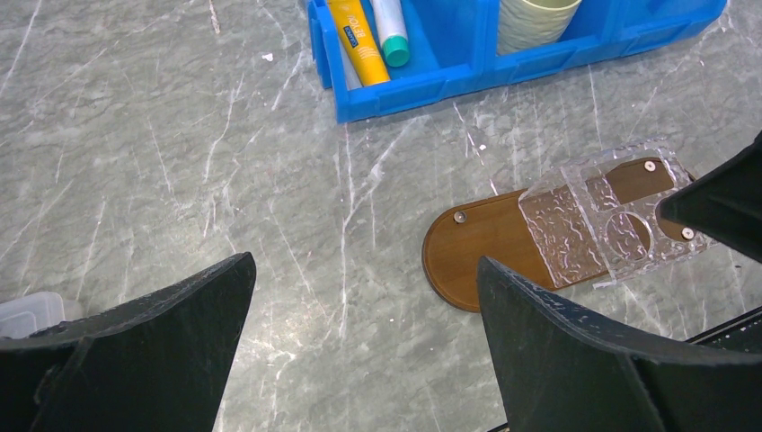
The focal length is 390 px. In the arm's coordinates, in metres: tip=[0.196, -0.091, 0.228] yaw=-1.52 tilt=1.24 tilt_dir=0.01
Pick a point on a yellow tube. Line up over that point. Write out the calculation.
Yellow tube: pixel (360, 60)
Going straight down, the gripper lands at: (348, 319)
Gap right in the picture ≈ 0.001 m
Gap up in the picture ≈ 0.265 m
Picture right, in the arm's axes = (cos(yaw), sin(yaw)) = (cos(-1.52), sin(-1.52)) = (0.051, -0.999)
Picture up, in the arm's axes = (-sin(yaw), cos(yaw)) = (0.999, 0.051)
Move = gap right · picture right + gap up · picture up = 0.001 · (0.051, -0.999) + 0.265 · (0.999, 0.051) = (0.265, 0.013) m
New position = tip + move = (0.196, -0.091) + (0.265, 0.013) = (0.461, -0.078) m
Distance to move = √(0.265² + 0.013²) = 0.265 m
Already lined up (within 0.02 m)? 0.265 ≥ 0.02, so no
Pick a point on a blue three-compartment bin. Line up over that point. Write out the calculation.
Blue three-compartment bin: pixel (456, 67)
Going straight down, the gripper lands at: (348, 319)
Gap right in the picture ≈ 0.096 m
Gap up in the picture ≈ 0.240 m
Picture right, in the arm's axes = (cos(yaw), sin(yaw)) = (cos(-1.52), sin(-1.52)) = (0.051, -0.999)
Picture up, in the arm's axes = (-sin(yaw), cos(yaw)) = (0.999, 0.051)
Move = gap right · picture right + gap up · picture up = 0.096 · (0.051, -0.999) + 0.240 · (0.999, 0.051) = (0.245, -0.084) m
New position = tip + move = (0.196, -0.091) + (0.245, -0.084) = (0.441, -0.175) m
Distance to move = √(0.245² + (-0.084)²) = 0.259 m
Already lined up (within 0.02 m)? 0.259 ≥ 0.02, so no
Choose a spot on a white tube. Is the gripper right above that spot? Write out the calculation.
White tube: pixel (398, 38)
Going straight down, the gripper lands at: (348, 319)
Gap right in the picture ≈ 0.042 m
Gap up in the picture ≈ 0.292 m
Picture right, in the arm's axes = (cos(yaw), sin(yaw)) = (cos(-1.52), sin(-1.52)) = (0.051, -0.999)
Picture up, in the arm's axes = (-sin(yaw), cos(yaw)) = (0.999, 0.051)
Move = gap right · picture right + gap up · picture up = 0.042 · (0.051, -0.999) + 0.292 · (0.999, 0.051) = (0.294, -0.027) m
New position = tip + move = (0.196, -0.091) + (0.294, -0.027) = (0.490, -0.118) m
Distance to move = √(0.294² + (-0.027)²) = 0.295 m
Lined up (within 0.02 m)? 0.295 ≥ 0.02, so no
